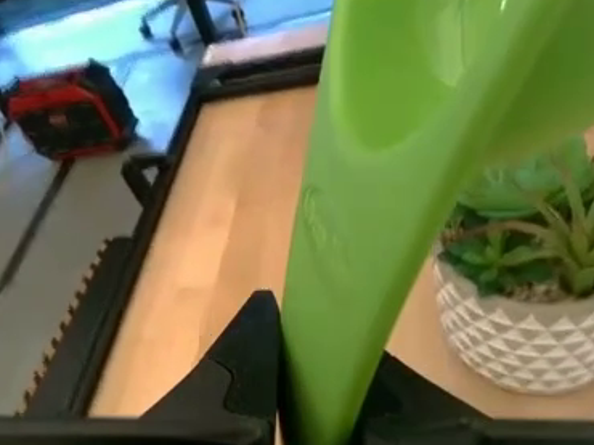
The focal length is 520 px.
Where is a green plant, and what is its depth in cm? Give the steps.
Location: (551, 254)
Opposite edges: (564, 168), (588, 296)
Apparent size = sqrt((588 - 564)^2 + (296 - 168)^2) = 130 px
Physical size ≈ 7.7 cm
Distance = focal length * physical size / apparent size = 520 * 7.7 / 130 = 30.8 cm
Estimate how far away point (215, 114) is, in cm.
79.0
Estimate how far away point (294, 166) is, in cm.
65.4
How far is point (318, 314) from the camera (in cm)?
7.4
